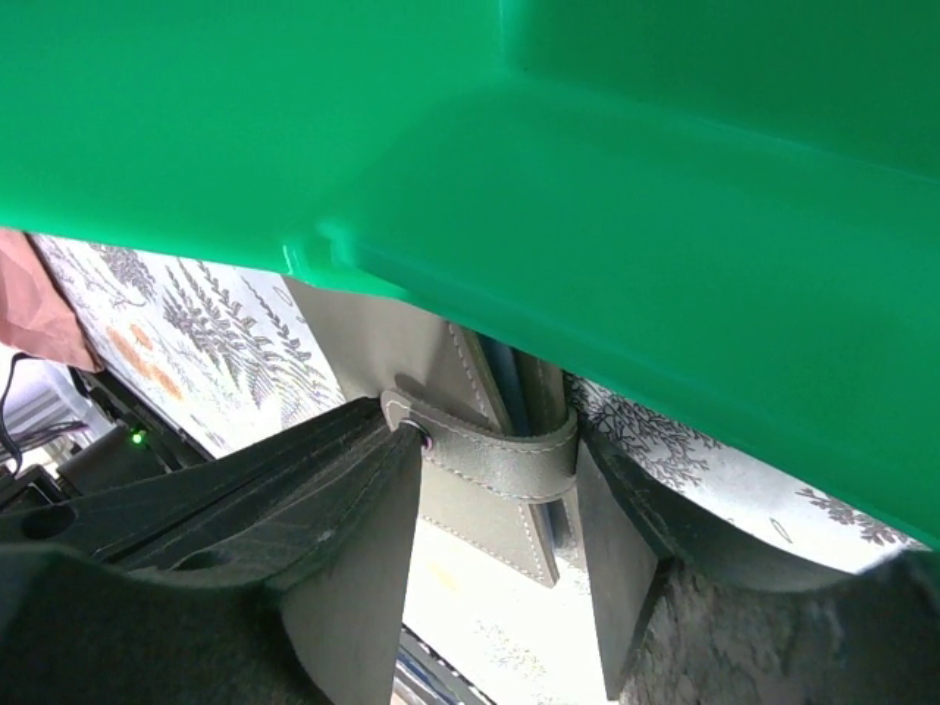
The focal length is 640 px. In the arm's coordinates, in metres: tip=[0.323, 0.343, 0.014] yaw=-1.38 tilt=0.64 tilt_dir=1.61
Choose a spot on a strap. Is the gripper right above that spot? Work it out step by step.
Strap: at (520, 469)
Going straight down, the gripper lands at: (499, 437)
Error right in the image ≈ 0.009 m
Error up in the image ≈ 0.001 m
Image right, in the arm's axes = (cos(yaw), sin(yaw)) = (cos(-1.38), sin(-1.38)) = (0.190, -0.982)
Image up, in the arm's axes = (-sin(yaw), cos(yaw)) = (0.982, 0.190)
Move = error right × image right + error up × image up = 0.009 × (0.190, -0.982) + 0.001 × (0.982, 0.190) = (0.003, -0.009) m
New position = tip + move = (0.323, 0.343) + (0.003, -0.009) = (0.326, 0.334) m
Length of the move = √(0.003² + (-0.009)²) = 0.009 m
Lined up (within 0.02 m)? 0.009 < 0.02, so yes
